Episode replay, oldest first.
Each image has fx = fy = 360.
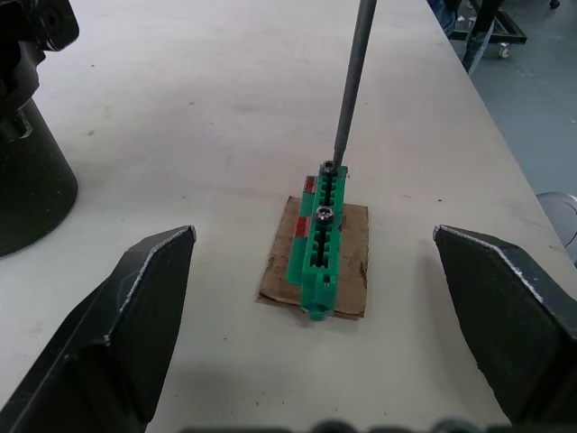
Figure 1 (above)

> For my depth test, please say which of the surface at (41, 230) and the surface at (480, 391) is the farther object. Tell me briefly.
My answer is the surface at (41, 230).
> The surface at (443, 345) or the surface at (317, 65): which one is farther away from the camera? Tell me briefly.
That would be the surface at (317, 65).
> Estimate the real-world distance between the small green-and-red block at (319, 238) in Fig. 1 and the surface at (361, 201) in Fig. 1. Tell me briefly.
Roughly 37 millimetres.
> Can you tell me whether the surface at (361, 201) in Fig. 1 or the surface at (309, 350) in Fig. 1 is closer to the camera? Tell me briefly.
Closer: the surface at (309, 350) in Fig. 1
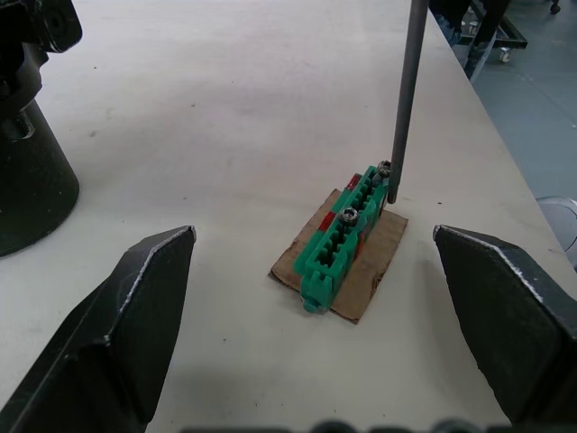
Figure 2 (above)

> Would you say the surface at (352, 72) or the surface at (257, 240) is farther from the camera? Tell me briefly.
The farther one is the surface at (352, 72).
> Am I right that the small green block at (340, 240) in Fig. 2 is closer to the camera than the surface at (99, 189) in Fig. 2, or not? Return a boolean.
True
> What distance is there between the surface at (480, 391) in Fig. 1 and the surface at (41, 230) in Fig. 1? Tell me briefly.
Just about 127 millimetres.
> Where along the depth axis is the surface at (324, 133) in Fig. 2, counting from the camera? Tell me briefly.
146 millimetres or so.
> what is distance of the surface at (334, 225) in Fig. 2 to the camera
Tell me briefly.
Maybe 90 millimetres.
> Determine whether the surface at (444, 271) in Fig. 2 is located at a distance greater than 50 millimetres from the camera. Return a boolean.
True
